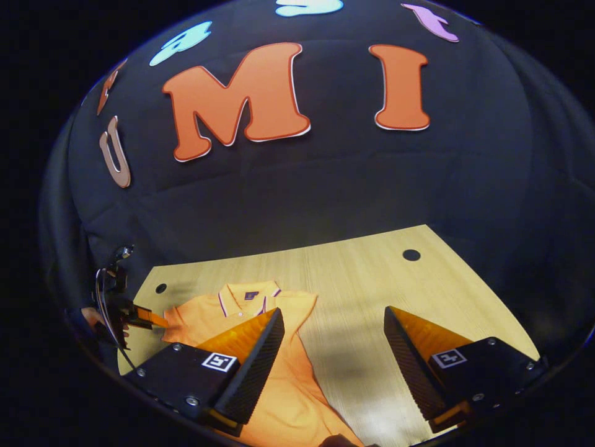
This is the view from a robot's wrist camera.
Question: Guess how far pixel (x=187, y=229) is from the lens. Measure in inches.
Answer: 22.5 inches, roughly.

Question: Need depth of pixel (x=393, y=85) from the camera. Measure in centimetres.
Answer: Its depth is about 31.0 centimetres.

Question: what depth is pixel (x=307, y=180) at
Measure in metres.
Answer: Pixel (x=307, y=180) sits about 0.479 metres away.

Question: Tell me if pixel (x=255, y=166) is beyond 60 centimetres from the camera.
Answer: No.

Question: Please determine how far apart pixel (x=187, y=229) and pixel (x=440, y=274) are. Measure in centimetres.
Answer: ~73.3 centimetres

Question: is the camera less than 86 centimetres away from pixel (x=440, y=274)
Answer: Yes.

